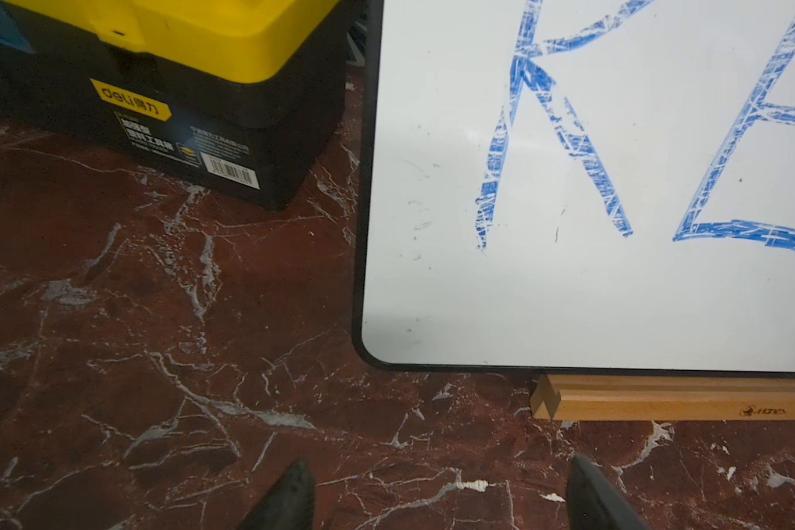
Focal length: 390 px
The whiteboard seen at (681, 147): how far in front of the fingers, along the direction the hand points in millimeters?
Depth-wise, along the approach, the whiteboard seen at (681, 147) lies in front of the fingers by 120 millimetres.
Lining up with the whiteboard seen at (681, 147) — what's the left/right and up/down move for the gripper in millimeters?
For the TCP to aim directly at the whiteboard seen at (681, 147), the required in-plane correction is 113 millimetres right and 46 millimetres up.
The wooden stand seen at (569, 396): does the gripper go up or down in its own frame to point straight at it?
In the tool frame, pointing straight at the wooden stand seen at (569, 396) requires the gripper to move down.
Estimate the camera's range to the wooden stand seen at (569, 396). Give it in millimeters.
The wooden stand seen at (569, 396) lies at roughly 228 millimetres from the camera.
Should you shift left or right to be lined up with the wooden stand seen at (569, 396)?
The wooden stand seen at (569, 396) lies to the gripper's right.
